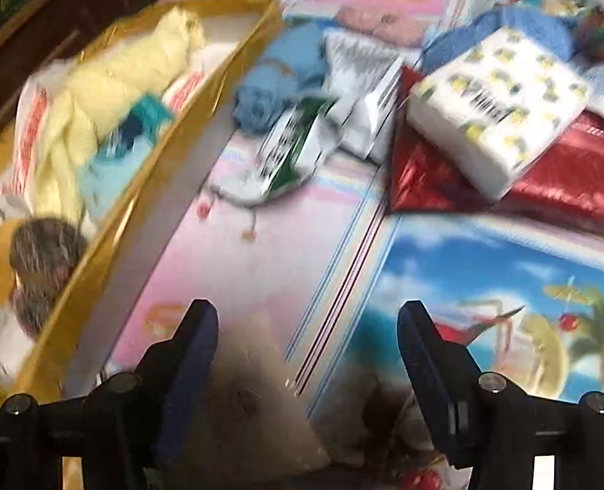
**which of the spot at pixel x=437, y=139 and the spot at pixel x=75, y=419 does the camera see from farther away
Answer in a sentence.**
Between the spot at pixel x=75, y=419 and the spot at pixel x=437, y=139, the one that lies farther from the camera is the spot at pixel x=437, y=139.

**Looking at this photo, what's the depth of the spot at pixel x=14, y=236? A rough figure will do. Answer in a sentence.**
Seen from the camera, the spot at pixel x=14, y=236 lies at a depth of 14 centimetres.

**depth of the spot at pixel x=133, y=234
A rough figure will do. Answer in a sentence.**
From where the picture was taken, the spot at pixel x=133, y=234 is about 16 centimetres away.

**Estimate the distance between the camera and the spot at pixel x=378, y=264. A rough figure will do. Answer in a sentence.**
The range from the camera to the spot at pixel x=378, y=264 is 17 centimetres.

